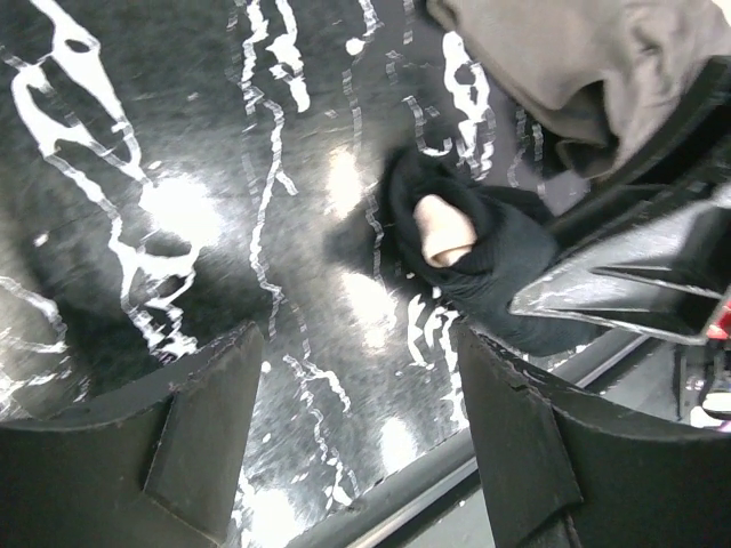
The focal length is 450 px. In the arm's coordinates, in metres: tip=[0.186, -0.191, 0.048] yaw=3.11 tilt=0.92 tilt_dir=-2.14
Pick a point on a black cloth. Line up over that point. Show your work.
Black cloth: pixel (514, 250)
Where the gripper would land: (306, 315)
Gap right in the picture: about 0.060 m
Gap up in the picture: about 0.028 m
Picture right, in the arm's axes = (cos(yaw), sin(yaw)) = (cos(3.11), sin(3.11)) = (-1.000, 0.032)
Picture up, in the arm's axes = (-sin(yaw), cos(yaw)) = (-0.032, -1.000)
Move = gap right * picture right + gap up * picture up = 0.060 * (-1.000, 0.032) + 0.028 * (-0.032, -1.000) = (-0.061, -0.026) m
Target = tip + move = (0.186, -0.191) + (-0.061, -0.026) = (0.125, -0.217) m
Length of the move = sqrt((-0.061)^2 + (-0.026)^2) = 0.066 m
Lined up before the move (within 0.02 m)? 0.066 >= 0.02, so no
